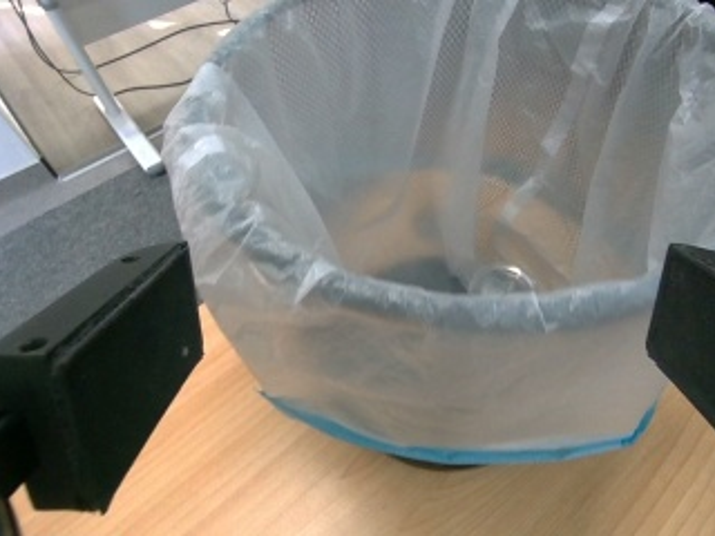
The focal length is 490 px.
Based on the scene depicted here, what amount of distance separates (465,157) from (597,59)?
112 mm

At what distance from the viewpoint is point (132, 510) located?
369 mm

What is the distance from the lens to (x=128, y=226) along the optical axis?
142.5 centimetres

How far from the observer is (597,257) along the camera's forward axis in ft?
0.96

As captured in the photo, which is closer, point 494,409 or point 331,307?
point 331,307

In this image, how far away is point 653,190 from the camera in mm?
243

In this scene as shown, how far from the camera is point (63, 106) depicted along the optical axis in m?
1.80

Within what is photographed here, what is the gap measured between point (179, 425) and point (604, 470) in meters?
0.33

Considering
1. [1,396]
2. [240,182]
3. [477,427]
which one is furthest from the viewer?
[477,427]

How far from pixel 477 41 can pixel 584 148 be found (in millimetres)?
92

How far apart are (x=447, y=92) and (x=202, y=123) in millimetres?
175

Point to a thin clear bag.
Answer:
(289,168)

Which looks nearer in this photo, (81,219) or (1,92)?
(81,219)

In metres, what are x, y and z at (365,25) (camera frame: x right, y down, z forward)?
(0.005, -0.137, 0.272)

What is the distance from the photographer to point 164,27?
2.08 meters

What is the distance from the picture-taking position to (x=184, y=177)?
0.557ft

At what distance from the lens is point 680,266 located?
8.4 cm

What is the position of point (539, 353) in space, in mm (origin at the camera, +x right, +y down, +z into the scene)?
(54, 26, 140)
